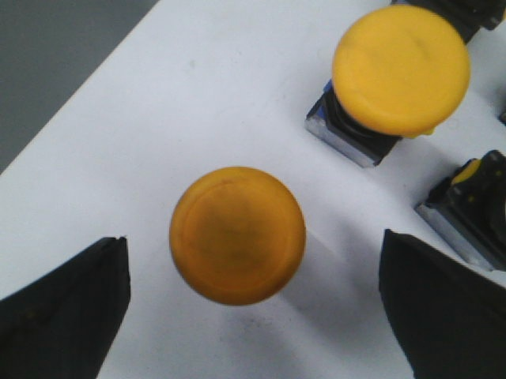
[request] From where this photo was taken, how far away is the yellow button at (238, 234) in cm?
[reply] 10.5 centimeters
[request] Does the yellow button at (238, 234) surpass 2 centimeters in width? (yes/no)
[reply] yes
[request] How far from the camera would you say the white bench at (198, 87) is in cm?
[reply] 19.0 centimeters
